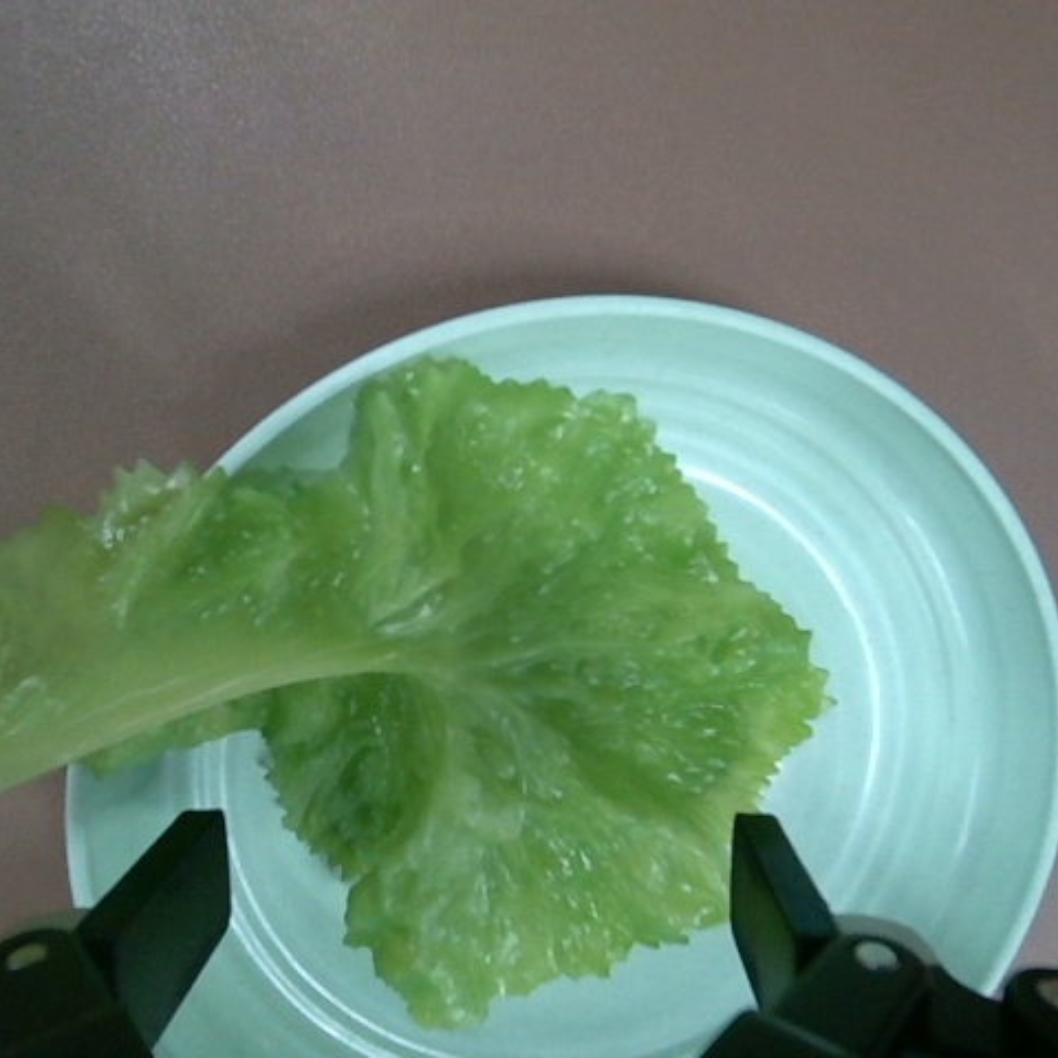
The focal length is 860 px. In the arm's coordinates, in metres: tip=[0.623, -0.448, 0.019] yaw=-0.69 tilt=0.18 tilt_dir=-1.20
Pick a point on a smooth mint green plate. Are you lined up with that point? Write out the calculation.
Smooth mint green plate: pixel (924, 594)
Spot straight below the gripper: (480, 861)
Gap right in the picture ≈ 0.097 m
Gap up in the picture ≈ 0.045 m
Picture right, in the arm's axes = (cos(yaw), sin(yaw)) = (cos(-0.69), sin(-0.69)) = (0.771, -0.637)
Picture up, in the arm's axes = (-sin(yaw), cos(yaw)) = (0.637, 0.771)
Move = gap right × picture right + gap up × picture up = 0.097 × (0.771, -0.637) + 0.045 × (0.637, 0.771) = (0.103, -0.027) m
New position = tip + move = (0.623, -0.448) + (0.103, -0.027) = (0.726, -0.475) m
Length of the move = √(0.103² + (-0.027)²) = 0.106 m
Lined up (within 0.02 m)? 0.106 ≥ 0.02, so no
